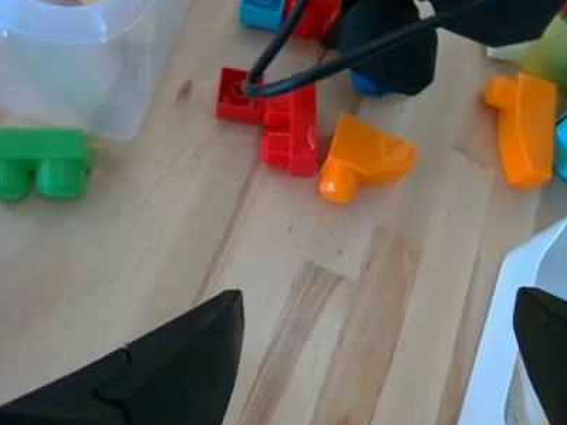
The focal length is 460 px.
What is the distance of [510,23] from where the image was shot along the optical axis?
0.703ft

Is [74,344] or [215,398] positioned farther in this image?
[74,344]

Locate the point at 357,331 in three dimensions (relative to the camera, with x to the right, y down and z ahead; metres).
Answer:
(0.053, 0.085, 0.322)

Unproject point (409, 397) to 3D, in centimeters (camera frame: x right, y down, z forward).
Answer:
(8.9, 13.1, 31.2)

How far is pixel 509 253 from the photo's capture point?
349 millimetres

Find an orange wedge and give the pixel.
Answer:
(365,157)

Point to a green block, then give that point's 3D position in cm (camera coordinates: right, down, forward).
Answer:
(24, 161), at (-15.5, -3.1, 29.9)

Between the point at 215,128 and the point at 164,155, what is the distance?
4.2 cm

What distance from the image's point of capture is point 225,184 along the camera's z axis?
0.341 metres

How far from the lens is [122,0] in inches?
9.27

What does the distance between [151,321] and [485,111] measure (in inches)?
12.85

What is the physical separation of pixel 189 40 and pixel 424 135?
0.667 feet

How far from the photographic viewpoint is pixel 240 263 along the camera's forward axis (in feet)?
1.065

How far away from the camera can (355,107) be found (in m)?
0.379

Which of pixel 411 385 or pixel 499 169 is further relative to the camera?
pixel 499 169

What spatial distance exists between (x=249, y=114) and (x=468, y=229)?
0.195 m

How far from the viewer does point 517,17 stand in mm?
211

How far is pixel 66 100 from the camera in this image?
0.316 m

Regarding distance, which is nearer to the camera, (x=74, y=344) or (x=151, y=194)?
(x=74, y=344)
